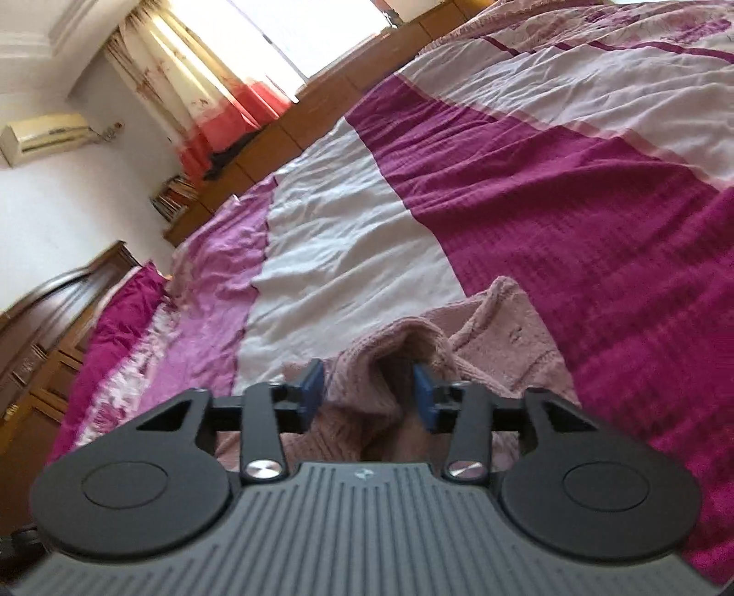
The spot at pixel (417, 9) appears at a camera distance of 2.02 m.
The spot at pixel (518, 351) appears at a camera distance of 0.16 m.
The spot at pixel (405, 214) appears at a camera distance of 0.34 m.
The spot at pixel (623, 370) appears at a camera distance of 0.12 m.
